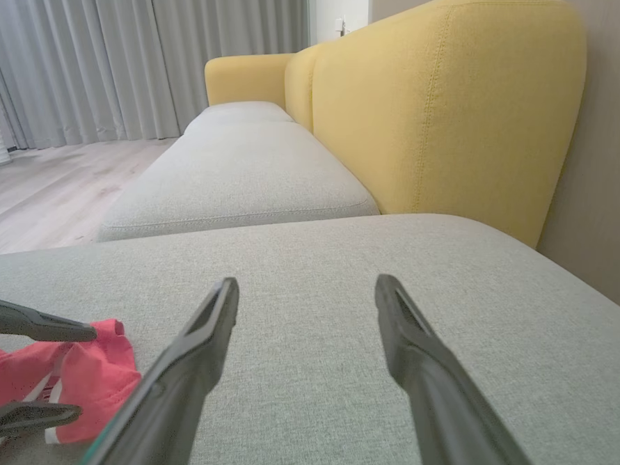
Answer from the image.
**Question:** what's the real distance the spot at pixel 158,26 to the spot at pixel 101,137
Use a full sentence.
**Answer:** From the spot at pixel 158,26 to the spot at pixel 101,137 it is 1.20 m.

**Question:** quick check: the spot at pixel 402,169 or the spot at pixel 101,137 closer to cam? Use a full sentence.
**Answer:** Between the spot at pixel 402,169 and the spot at pixel 101,137, the one closer to the camera is the spot at pixel 402,169.

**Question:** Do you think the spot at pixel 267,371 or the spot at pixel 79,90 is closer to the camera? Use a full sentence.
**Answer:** In this photo, of the spot at pixel 267,371 and the spot at pixel 79,90, the one closer to the camera is the spot at pixel 267,371.

